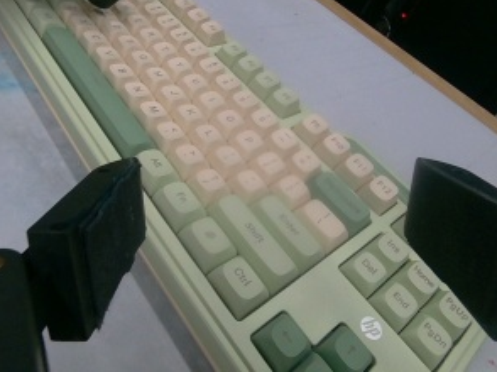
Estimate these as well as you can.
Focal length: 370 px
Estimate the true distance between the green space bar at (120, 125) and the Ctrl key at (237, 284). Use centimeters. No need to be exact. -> 10
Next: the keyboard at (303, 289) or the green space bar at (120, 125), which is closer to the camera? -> keyboard
